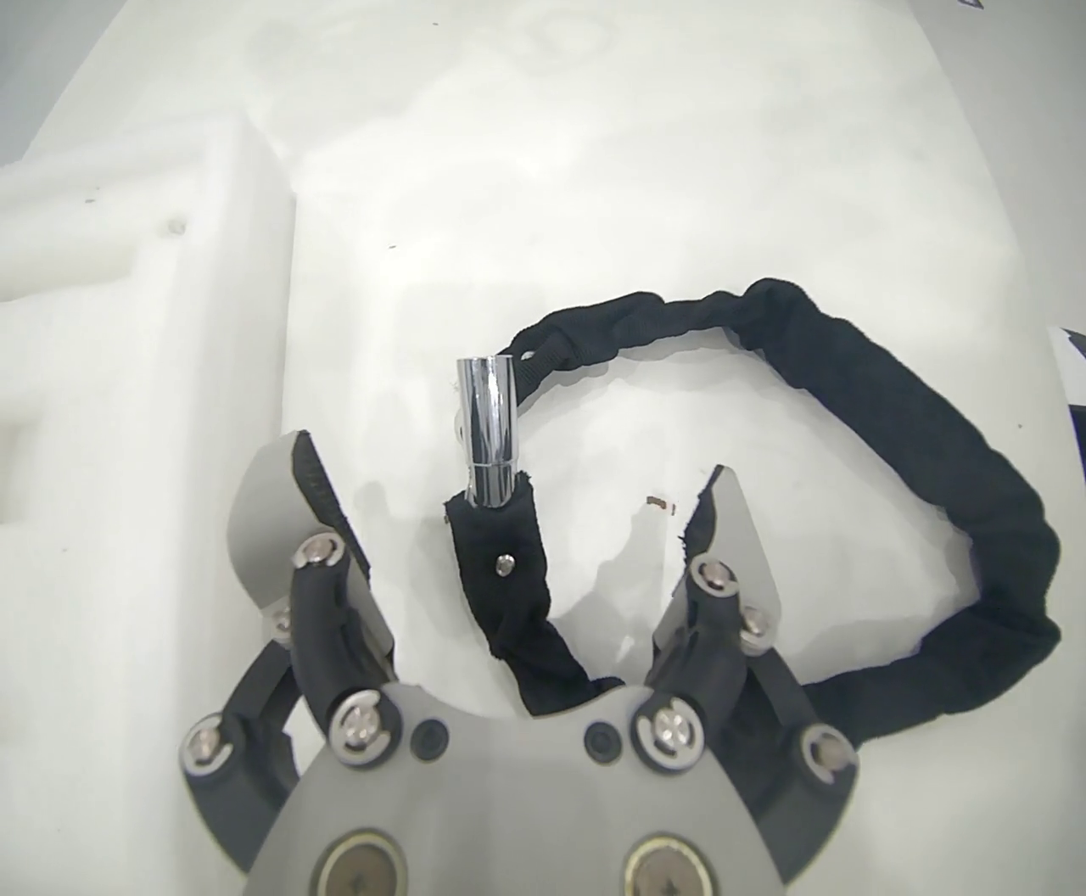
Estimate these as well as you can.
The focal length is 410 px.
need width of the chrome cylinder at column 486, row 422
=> 1.8 cm
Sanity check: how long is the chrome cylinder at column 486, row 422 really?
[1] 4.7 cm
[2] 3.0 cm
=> [1]
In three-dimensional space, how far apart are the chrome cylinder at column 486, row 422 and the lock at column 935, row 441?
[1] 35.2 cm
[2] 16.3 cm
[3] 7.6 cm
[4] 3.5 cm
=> [2]
